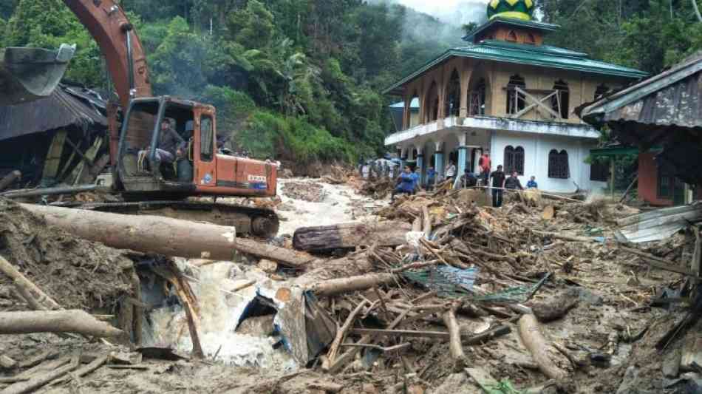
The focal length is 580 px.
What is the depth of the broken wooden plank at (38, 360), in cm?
505.1
